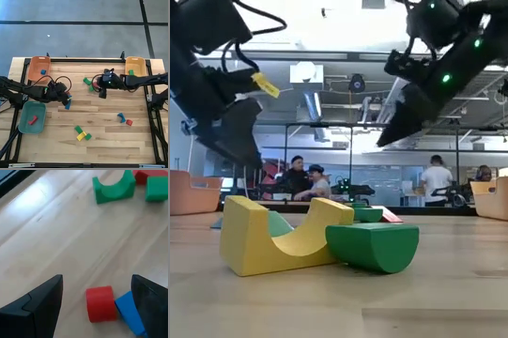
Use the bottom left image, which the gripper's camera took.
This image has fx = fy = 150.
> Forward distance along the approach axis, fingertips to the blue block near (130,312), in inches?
1.1 inches
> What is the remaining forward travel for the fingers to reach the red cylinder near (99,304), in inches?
1.5 inches
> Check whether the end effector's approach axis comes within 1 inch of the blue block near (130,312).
No
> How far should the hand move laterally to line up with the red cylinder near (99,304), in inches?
0.2 inches right
